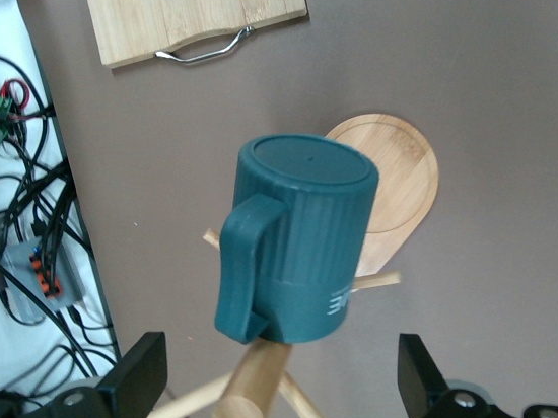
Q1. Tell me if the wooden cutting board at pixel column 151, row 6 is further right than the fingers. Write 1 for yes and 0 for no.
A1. 0

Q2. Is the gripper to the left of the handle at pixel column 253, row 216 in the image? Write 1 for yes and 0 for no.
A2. 0

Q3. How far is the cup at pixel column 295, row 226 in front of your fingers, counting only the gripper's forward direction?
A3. 28 millimeters

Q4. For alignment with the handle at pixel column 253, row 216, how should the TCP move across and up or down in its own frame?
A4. left 13 millimeters and up 58 millimeters

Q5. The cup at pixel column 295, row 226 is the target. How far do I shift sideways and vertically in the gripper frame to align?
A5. right 5 millimeters and up 51 millimeters

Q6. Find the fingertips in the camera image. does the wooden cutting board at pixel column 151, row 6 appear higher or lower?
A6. higher

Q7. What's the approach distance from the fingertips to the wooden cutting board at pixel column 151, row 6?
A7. 290 millimeters

